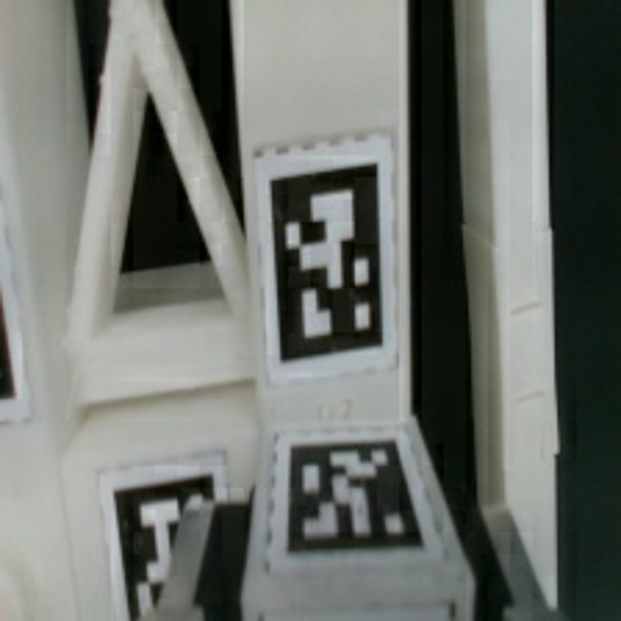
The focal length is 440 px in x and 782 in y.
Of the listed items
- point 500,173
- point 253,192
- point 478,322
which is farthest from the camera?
point 478,322

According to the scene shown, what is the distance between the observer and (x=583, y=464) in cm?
20.0

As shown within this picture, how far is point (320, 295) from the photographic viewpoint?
0.273 feet

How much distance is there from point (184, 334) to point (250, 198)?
0.96 inches

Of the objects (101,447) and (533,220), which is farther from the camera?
(533,220)

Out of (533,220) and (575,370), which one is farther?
(575,370)

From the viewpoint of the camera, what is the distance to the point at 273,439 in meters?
0.080

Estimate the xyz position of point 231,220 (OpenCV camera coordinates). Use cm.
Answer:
(-1.7, -1.0, 9.1)

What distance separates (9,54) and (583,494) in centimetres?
22.9

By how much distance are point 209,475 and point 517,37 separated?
0.123 metres

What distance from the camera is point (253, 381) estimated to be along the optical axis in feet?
0.307

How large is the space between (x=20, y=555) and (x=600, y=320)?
0.694ft

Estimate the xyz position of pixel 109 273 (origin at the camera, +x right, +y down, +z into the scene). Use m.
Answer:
(-0.044, -0.004, 0.093)

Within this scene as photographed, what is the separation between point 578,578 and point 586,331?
69 millimetres

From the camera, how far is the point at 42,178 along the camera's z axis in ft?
0.278

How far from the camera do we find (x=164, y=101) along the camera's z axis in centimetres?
8.5

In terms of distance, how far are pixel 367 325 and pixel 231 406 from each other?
0.099 ft

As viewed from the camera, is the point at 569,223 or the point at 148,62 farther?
the point at 569,223

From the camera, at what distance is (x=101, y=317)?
9.3cm

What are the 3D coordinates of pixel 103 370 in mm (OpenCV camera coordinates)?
(-44, 8, 92)

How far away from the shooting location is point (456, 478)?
19.9 cm

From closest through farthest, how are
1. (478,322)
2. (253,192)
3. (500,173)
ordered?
(253,192)
(500,173)
(478,322)

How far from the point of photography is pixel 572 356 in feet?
0.631
